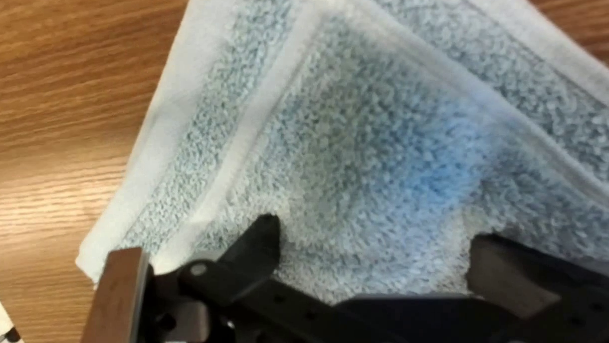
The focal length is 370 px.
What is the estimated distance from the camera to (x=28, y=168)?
0.561 ft

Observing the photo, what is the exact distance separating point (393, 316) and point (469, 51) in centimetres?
8.2

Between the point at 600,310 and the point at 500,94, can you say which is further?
the point at 500,94

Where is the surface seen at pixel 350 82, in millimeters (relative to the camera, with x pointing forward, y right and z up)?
(122, 15, 30)

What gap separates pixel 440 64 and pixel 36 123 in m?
0.17

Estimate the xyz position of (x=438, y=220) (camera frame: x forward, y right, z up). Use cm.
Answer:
(12.9, 4.8, -1.8)

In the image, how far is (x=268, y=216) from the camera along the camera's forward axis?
0.14 m

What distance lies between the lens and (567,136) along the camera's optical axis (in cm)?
11.3

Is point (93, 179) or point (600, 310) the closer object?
point (600, 310)

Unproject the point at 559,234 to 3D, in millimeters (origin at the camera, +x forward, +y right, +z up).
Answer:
(120, 84, -21)

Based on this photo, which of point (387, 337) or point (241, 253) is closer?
point (387, 337)

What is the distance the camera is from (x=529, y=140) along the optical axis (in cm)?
11.6

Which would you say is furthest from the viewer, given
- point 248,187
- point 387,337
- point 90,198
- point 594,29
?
point 90,198

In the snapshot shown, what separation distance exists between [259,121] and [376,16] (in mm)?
53

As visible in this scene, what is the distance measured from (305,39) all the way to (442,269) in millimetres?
96

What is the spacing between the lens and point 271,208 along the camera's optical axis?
0.465 feet

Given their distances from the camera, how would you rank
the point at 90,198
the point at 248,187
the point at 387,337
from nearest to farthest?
the point at 387,337, the point at 248,187, the point at 90,198

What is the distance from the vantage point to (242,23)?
12.5 cm

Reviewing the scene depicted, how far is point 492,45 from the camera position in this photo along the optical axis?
0.11m

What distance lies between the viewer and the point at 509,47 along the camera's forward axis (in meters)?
0.11

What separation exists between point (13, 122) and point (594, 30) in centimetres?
22.1

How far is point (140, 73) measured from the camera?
0.14 metres

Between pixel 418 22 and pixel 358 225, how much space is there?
0.07 metres
